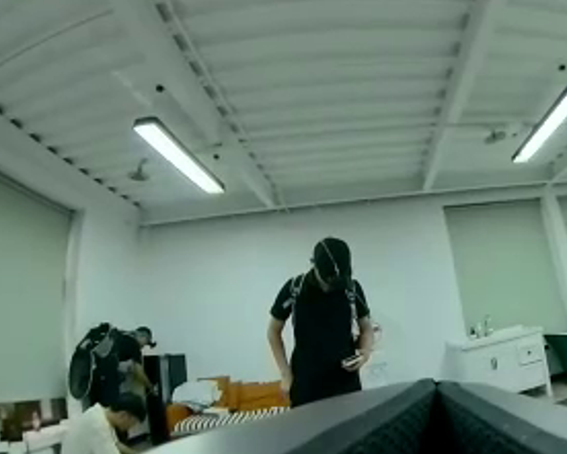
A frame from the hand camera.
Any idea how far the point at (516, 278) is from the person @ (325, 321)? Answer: 2.97m
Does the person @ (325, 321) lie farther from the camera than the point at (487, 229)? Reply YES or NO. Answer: NO
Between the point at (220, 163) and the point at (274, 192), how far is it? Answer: 0.73m
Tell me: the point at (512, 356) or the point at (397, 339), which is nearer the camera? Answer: the point at (512, 356)
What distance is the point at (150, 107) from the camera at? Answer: 2.48m
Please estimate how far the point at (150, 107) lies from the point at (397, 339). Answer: 3.13m
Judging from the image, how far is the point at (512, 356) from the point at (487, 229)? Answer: 1.63m
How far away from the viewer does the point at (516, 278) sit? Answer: 2.96m
